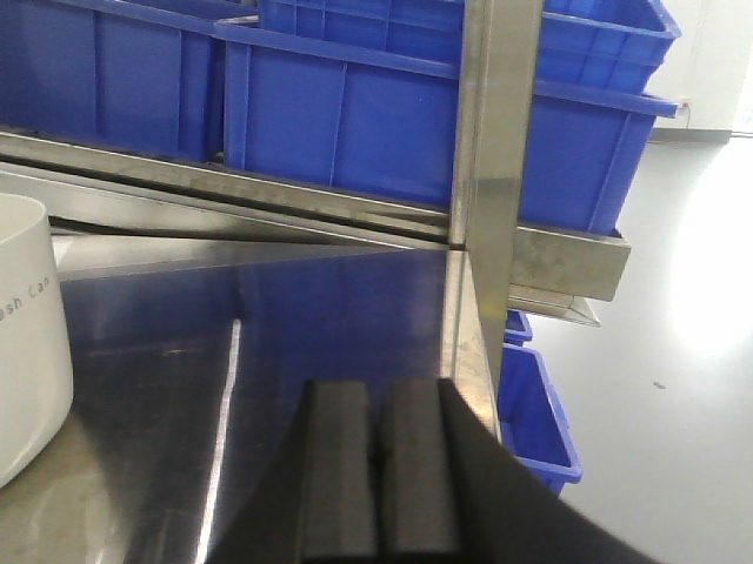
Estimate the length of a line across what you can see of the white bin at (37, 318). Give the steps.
Physical size ≈ 12.5 cm
Edges: (37, 200), (37, 455)
Size in pixels = 455 - 200 = 255 px
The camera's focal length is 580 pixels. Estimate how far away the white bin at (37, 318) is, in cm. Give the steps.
Distance from the camera = focal length · physical size / size in pixels = 580 · 12.5 / 255 = 28.4 cm
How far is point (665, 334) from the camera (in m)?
2.102
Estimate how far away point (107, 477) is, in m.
0.284
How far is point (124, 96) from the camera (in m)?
0.646
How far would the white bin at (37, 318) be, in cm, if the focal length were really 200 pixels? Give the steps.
Distance from the camera = focal length · physical size / size in pixels = 200 · 12.5 / 255 = 9.8 cm
